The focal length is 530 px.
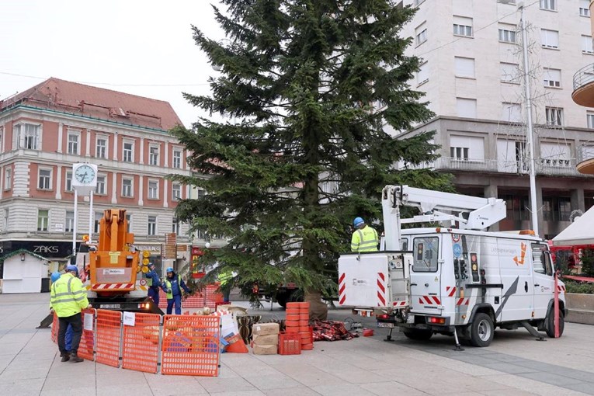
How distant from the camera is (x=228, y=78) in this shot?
15.2 m

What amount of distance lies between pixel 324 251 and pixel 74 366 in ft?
23.4

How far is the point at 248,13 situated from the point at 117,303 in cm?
859

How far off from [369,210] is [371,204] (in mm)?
179

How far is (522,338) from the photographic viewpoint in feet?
42.6

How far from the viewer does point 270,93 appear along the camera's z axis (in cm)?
1548

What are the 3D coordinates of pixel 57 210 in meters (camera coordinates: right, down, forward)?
(-19.91, 1.00, 44.44)

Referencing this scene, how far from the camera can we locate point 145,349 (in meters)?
8.97

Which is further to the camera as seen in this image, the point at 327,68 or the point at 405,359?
the point at 327,68

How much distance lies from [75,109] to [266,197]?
38070 millimetres

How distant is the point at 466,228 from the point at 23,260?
37010mm

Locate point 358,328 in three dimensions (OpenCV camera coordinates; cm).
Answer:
(160, 338, 1389)

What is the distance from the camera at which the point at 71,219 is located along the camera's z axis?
4531 cm

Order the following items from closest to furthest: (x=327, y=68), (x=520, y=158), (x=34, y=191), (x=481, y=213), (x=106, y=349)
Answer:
(x=106, y=349) < (x=481, y=213) < (x=327, y=68) < (x=520, y=158) < (x=34, y=191)

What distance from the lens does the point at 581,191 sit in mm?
40750

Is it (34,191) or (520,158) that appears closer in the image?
(520,158)

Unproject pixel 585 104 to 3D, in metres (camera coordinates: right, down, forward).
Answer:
(13.21, -4.29, 24.48)

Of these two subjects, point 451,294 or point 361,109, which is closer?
point 451,294

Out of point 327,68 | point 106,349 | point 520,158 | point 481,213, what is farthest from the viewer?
point 520,158

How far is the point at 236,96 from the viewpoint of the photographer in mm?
15102

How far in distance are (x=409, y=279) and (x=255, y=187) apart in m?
4.82

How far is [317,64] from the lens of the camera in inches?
587

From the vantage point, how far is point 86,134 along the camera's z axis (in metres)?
46.7
